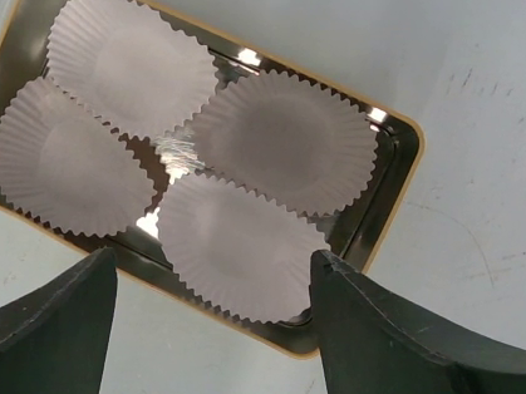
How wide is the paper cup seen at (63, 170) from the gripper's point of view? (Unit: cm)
5.5 cm
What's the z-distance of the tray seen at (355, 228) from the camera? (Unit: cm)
22.8 cm
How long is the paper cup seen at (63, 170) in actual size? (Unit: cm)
8.3 cm
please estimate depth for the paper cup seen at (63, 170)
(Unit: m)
0.250 m
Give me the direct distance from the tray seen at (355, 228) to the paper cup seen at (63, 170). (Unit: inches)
5.8 in
